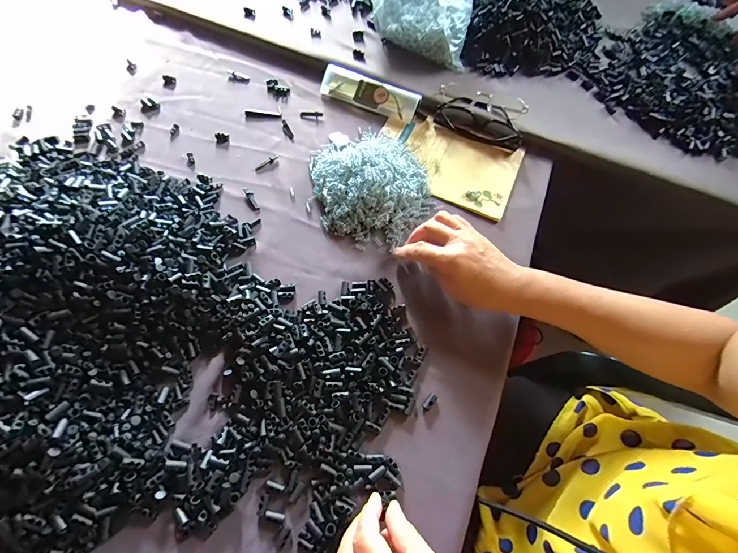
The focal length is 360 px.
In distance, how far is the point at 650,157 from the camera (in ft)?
1.733

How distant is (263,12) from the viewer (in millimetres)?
628

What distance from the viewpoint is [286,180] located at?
503 mm

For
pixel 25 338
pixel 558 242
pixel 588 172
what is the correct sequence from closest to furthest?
1. pixel 25 338
2. pixel 588 172
3. pixel 558 242

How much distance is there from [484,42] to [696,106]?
340mm

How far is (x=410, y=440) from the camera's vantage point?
374 mm

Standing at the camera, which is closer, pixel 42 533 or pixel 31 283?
pixel 42 533

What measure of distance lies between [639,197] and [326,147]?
1.586ft

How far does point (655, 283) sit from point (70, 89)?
102.0cm

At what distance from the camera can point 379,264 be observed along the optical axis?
1.476ft

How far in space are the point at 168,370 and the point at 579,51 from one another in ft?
2.603

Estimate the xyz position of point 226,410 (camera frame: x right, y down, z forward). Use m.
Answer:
(-0.149, 0.139, 0.374)

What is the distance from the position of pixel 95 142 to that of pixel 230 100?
0.199 metres

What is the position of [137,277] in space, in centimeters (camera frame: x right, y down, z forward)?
(-24.2, 0.1, 37.6)

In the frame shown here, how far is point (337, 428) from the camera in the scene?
364 mm

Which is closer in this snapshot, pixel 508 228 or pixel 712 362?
pixel 712 362

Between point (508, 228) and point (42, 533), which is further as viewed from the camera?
point (508, 228)

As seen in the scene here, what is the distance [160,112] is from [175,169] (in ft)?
0.393

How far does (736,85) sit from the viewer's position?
589 millimetres

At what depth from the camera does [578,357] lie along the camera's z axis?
46.9 cm

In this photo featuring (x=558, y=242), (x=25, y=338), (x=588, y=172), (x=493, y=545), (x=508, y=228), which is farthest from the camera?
(x=558, y=242)

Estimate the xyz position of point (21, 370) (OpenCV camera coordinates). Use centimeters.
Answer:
(-31.9, 8.6, 33.0)

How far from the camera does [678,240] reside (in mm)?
574
